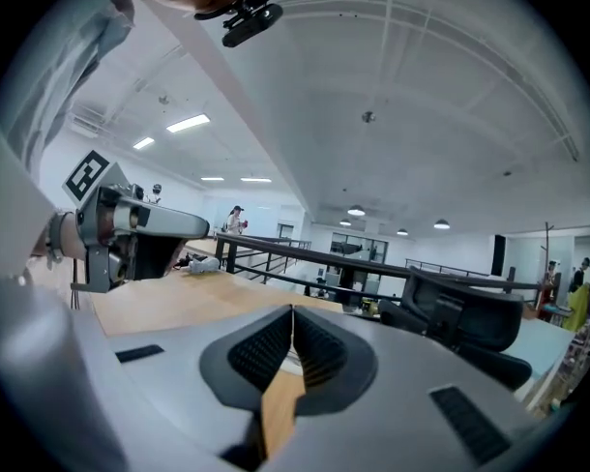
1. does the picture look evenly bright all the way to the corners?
no, the corners are dark
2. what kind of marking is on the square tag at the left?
a black and white blocky marker pattern
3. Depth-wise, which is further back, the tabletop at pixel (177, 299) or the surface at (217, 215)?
The surface at (217, 215).
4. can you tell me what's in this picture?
a fisheye view over a grey gripper with black ribbed fingers, looking across a wooden tabletop towards a black railing, an office chair and a big white room with a few people in the background.
